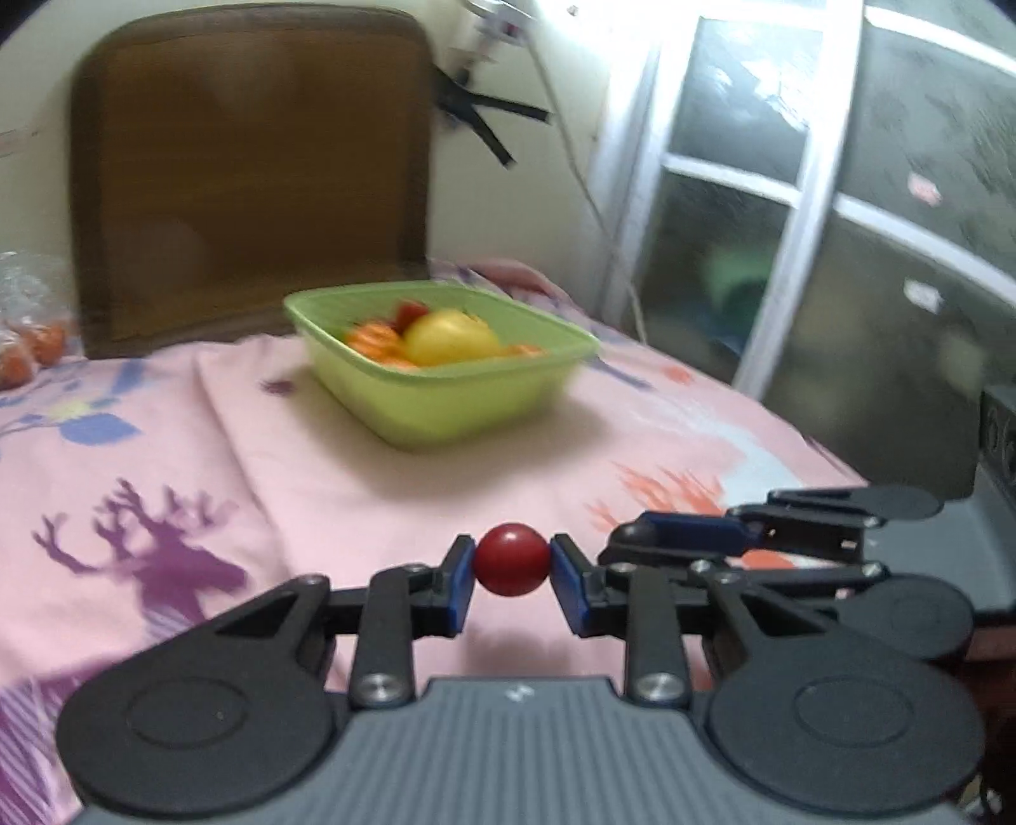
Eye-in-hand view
**Question:** Discarding the one that sits lower in the picture, which of the red tomato at (x=513, y=554) or the yellow fruit at (x=446, y=336) is kept? Return JSON.
**Answer:** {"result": "the yellow fruit"}

**Question:** Suppose scene points in front of the lens get negative z values. Which object's z is the minimum of the two, the red tomato at (x=513, y=554) or the yellow fruit at (x=446, y=336)? Return JSON.
**Answer:** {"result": "the yellow fruit"}

**Question:** Which wording, closer to or farther from, turns 'the yellow fruit at (x=446, y=336) is ___ the lens than the red tomato at (x=513, y=554)' into an incorrect statement? Return JSON.
**Answer:** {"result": "closer to"}

**Question:** If a level laser beam moves upward across the image from its bottom, which of the yellow fruit at (x=446, y=336) or the red tomato at (x=513, y=554) does it cross first? Return JSON.
**Answer:** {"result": "the red tomato"}

